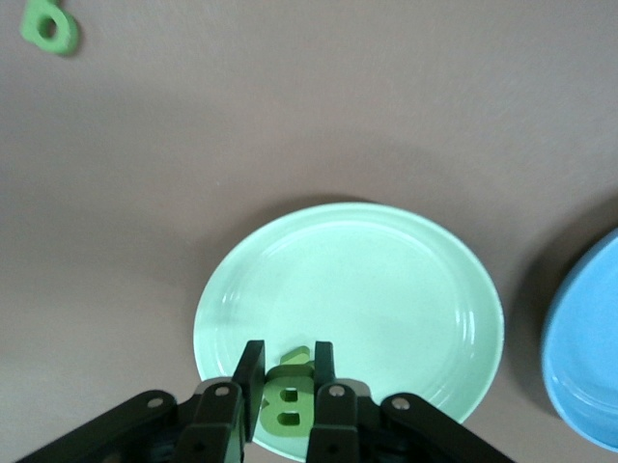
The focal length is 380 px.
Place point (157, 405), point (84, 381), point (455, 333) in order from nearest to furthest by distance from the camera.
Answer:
1. point (157, 405)
2. point (455, 333)
3. point (84, 381)

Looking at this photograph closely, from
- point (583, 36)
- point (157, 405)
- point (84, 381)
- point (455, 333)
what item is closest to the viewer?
point (157, 405)

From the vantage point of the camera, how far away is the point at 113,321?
26.6cm

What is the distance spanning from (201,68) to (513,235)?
21.9 centimetres

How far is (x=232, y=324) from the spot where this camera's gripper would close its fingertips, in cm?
10.1

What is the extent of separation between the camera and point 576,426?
256mm

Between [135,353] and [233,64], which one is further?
[135,353]

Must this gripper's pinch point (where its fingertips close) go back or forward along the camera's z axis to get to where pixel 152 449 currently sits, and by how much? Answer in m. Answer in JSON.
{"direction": "back", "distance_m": 0.058}

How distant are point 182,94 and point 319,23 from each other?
8.8 centimetres

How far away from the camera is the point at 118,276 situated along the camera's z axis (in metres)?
0.255

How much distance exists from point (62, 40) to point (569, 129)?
29.3cm

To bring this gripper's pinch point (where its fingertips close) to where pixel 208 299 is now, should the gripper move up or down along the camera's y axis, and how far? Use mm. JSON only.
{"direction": "up", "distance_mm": 23}

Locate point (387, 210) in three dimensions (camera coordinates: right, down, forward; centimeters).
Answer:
(4.2, -1.4, 20.8)

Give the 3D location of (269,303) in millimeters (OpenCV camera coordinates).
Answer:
(-29, 46, 253)

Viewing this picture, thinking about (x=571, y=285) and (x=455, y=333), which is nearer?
(x=571, y=285)

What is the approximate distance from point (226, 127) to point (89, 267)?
0.446ft

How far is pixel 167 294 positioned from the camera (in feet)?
0.849

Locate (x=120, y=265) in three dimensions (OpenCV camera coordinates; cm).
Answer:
(-13.0, 2.0, 25.3)

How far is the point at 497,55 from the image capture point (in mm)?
209

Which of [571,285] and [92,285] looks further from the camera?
[92,285]

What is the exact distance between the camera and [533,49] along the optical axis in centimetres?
20.8

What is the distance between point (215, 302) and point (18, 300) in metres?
0.148

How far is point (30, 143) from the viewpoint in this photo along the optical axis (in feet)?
0.748

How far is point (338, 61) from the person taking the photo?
8.32 inches

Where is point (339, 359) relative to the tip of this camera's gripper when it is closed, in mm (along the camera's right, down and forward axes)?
(30, 26, 103)

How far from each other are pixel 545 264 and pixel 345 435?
0.217 meters

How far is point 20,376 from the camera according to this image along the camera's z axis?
11.09 inches
